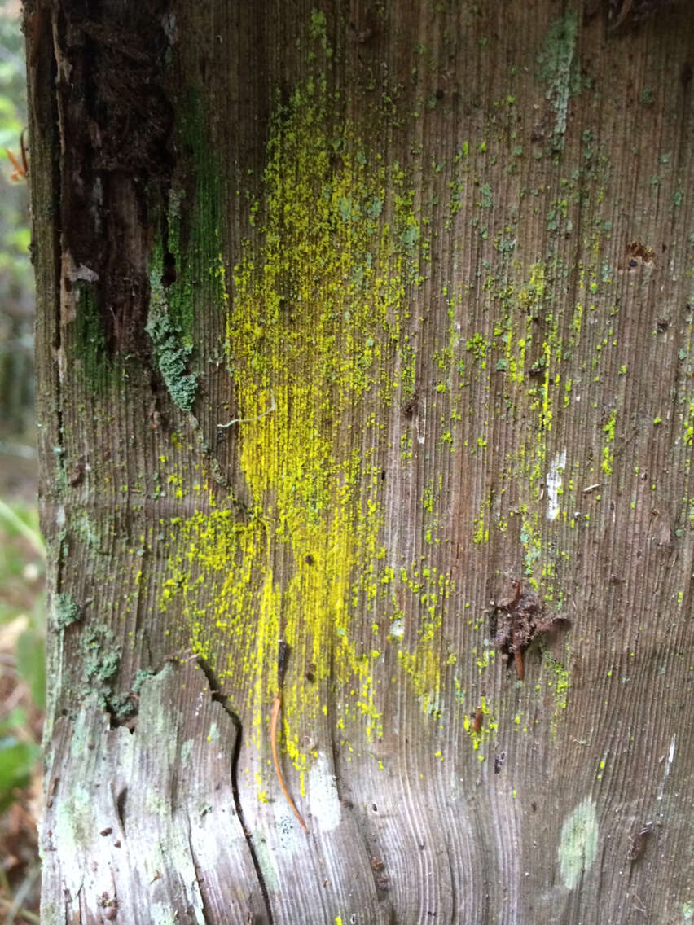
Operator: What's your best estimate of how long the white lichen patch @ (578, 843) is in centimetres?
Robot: ~2.0 centimeters
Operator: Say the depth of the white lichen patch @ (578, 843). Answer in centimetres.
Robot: ~14.2 centimeters
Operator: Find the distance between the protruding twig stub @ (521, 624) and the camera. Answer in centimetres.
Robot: ~14.0 centimeters
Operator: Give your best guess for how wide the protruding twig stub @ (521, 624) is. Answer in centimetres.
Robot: ~1.6 centimeters
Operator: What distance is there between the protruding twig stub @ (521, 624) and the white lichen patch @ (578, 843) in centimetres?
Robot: ~5.0 centimeters
